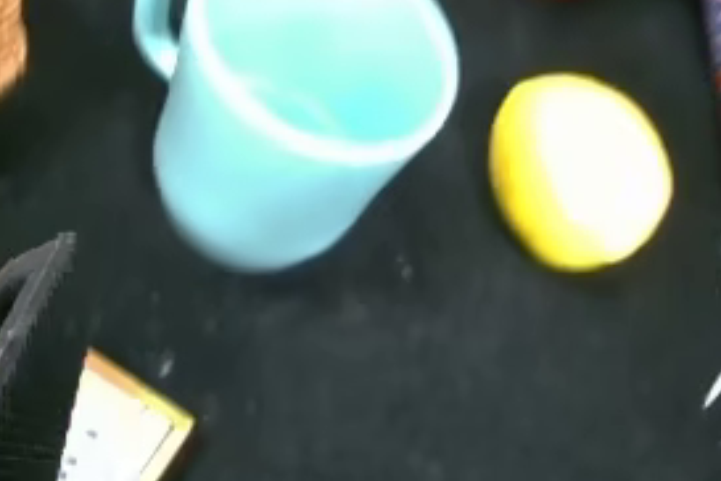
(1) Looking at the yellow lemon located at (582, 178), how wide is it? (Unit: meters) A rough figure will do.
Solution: Side to side, the width of the yellow lemon located at (582, 178) is about 0.06m.
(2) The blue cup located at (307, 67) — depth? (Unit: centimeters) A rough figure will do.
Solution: The range from the camera to the blue cup located at (307, 67) is 29cm.
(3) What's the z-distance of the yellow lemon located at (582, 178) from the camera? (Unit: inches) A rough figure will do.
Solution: The yellow lemon located at (582, 178) lies at roughly 13in from the camera.
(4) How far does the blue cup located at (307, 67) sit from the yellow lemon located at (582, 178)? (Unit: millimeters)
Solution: The blue cup located at (307, 67) lies at a distance from the yellow lemon located at (582, 178) of about 112mm.
